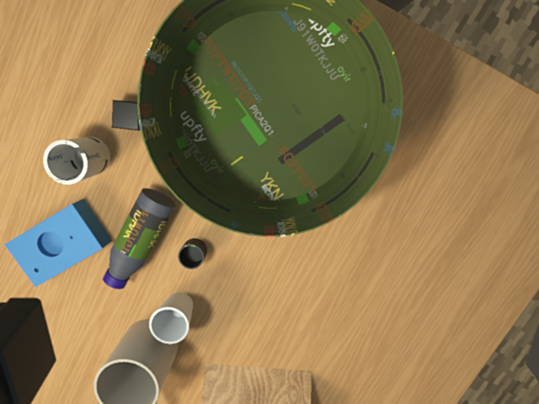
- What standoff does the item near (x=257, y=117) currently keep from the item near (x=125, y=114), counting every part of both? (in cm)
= 3.1
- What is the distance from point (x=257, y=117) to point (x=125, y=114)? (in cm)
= 15.5
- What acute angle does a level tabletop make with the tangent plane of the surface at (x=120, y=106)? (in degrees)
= 1
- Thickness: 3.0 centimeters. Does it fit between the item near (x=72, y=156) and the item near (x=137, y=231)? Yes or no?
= Yes.
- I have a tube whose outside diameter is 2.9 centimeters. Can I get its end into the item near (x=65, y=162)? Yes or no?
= Yes.
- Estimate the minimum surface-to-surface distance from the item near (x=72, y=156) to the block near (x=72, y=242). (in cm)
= 3.3
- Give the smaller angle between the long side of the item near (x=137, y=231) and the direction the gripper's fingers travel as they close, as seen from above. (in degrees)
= 61
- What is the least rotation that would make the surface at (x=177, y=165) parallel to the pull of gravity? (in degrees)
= 8
